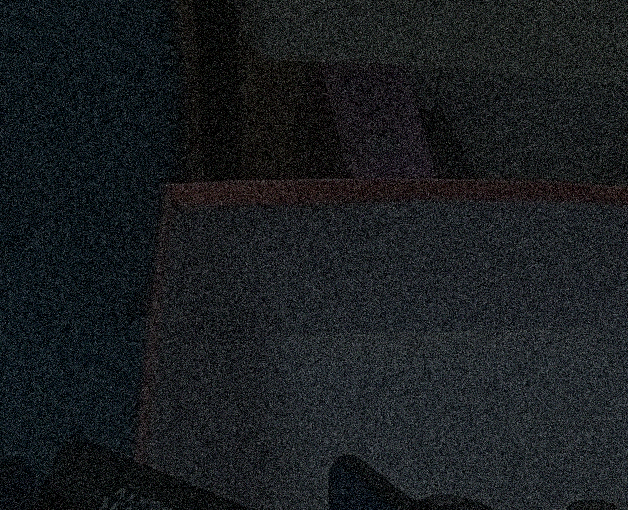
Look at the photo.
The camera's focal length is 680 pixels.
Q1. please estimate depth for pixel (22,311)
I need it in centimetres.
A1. 39.5 cm.

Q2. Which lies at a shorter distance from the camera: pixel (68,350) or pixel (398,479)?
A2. Pixel (398,479).

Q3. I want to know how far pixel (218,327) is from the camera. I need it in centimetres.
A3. 38.1 cm.

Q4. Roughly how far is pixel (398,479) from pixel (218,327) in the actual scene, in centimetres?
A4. 13.6 cm.

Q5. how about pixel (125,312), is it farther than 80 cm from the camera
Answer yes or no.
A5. No.

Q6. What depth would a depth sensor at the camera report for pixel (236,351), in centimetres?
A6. 38.1 cm.

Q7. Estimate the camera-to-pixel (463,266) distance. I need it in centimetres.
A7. 38.5 cm.

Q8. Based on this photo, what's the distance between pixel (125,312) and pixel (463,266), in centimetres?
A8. 20.7 cm.

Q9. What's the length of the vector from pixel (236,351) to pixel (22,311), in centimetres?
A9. 14.1 cm.

